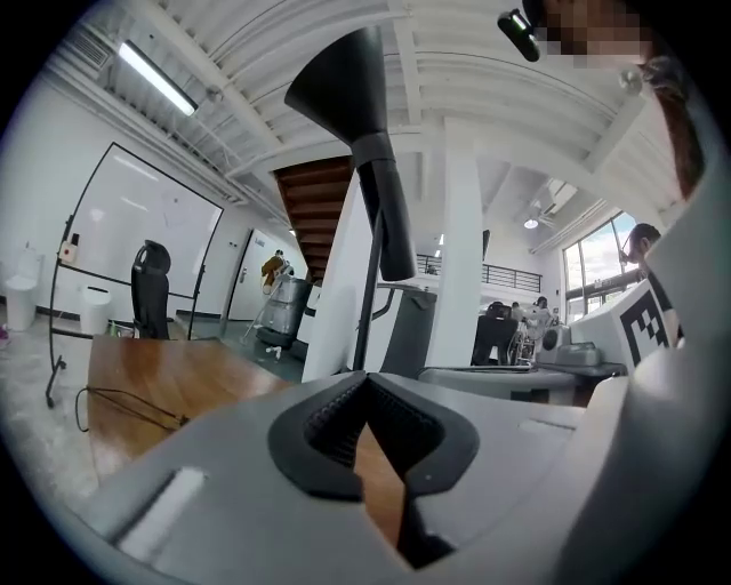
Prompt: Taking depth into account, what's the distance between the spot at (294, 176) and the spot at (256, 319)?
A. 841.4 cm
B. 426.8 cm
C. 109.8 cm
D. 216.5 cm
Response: D

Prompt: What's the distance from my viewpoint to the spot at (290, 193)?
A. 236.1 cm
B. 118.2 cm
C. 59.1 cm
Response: A

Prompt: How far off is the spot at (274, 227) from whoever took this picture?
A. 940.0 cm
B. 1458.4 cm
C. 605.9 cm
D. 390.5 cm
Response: D

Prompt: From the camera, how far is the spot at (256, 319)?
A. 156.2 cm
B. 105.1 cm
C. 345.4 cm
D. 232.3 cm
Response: D

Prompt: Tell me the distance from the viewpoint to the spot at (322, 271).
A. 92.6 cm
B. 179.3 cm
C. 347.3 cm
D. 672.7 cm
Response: C

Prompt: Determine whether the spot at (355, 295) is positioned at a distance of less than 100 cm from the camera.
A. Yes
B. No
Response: B

